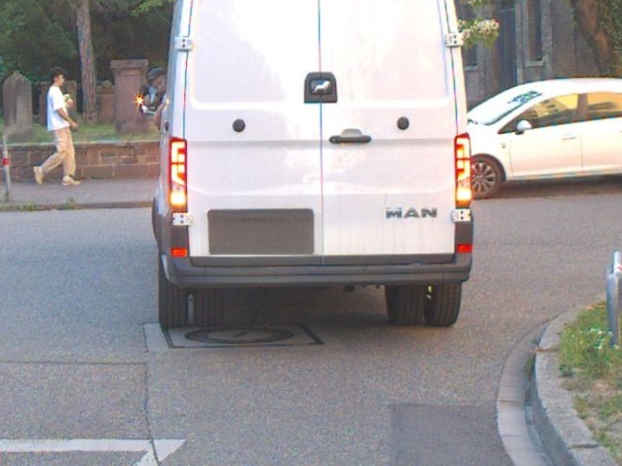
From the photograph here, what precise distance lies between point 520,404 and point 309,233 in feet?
6.12

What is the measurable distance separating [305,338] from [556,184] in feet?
44.1

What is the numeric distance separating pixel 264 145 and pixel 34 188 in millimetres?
15602

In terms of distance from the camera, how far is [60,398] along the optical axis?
8.02 m

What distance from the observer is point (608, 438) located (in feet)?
22.4

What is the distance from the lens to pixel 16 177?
25.4 meters

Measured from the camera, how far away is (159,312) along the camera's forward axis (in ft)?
36.2

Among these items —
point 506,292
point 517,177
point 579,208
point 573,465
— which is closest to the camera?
point 573,465

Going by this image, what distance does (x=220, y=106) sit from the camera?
938cm

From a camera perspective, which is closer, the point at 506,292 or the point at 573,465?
the point at 573,465

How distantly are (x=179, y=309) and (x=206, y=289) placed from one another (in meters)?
0.24

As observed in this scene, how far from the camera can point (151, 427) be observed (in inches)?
296

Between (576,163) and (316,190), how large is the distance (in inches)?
534

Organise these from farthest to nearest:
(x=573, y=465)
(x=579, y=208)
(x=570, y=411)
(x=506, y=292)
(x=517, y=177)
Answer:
(x=517, y=177) → (x=579, y=208) → (x=506, y=292) → (x=570, y=411) → (x=573, y=465)

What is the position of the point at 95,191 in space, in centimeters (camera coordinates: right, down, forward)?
(-333, -61, 2361)

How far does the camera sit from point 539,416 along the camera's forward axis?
7854 mm

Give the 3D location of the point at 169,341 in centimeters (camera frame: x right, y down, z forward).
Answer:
(-91, 66, 988)

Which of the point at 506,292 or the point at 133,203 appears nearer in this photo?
the point at 506,292

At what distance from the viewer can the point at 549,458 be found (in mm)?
7028

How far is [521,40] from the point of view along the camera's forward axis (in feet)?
143

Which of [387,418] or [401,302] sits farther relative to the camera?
[401,302]

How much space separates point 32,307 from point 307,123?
9.74 ft

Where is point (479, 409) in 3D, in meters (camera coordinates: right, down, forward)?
(0.84, 0.84, 7.96)
